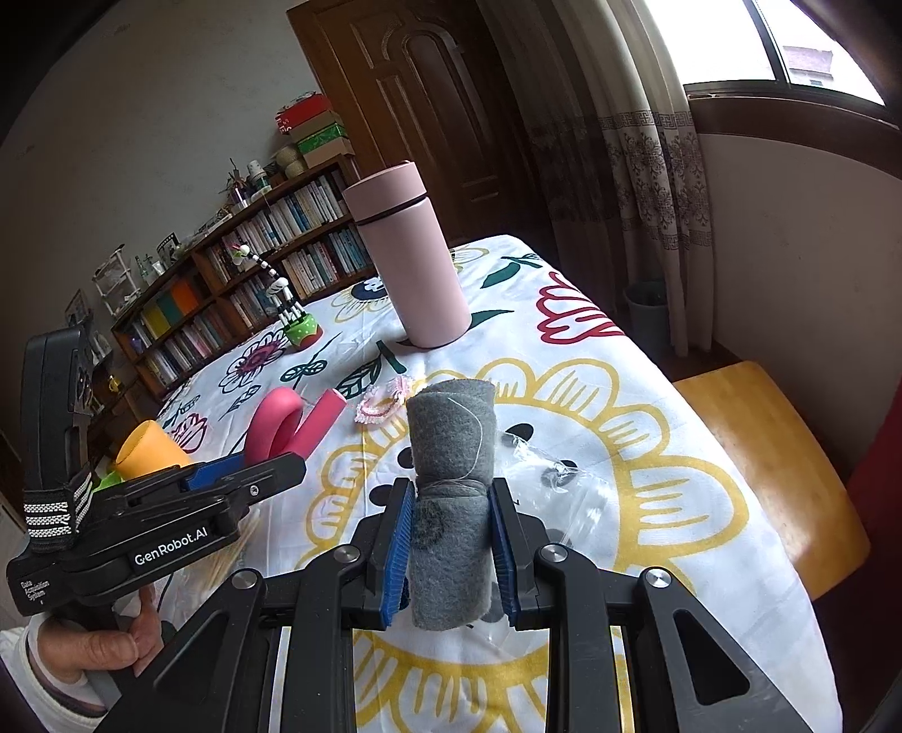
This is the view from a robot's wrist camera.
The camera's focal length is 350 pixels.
**Give your best guess for how wide the grey felt cloth is. Roughly is fine.**
1in.

**What's the depth to the grey felt cloth? Roughly is fine.**
5in.

